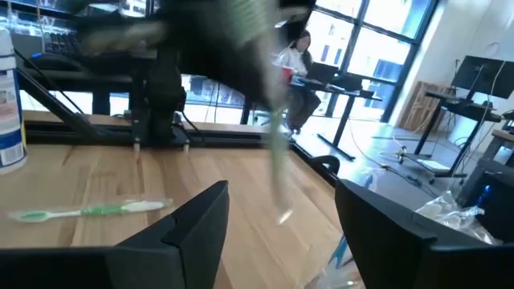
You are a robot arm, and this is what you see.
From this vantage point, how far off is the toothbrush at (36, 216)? About 33.6 centimetres.
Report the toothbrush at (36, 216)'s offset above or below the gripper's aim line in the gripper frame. Shift 15.1 centimetres down to line up.
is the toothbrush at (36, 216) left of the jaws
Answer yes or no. yes
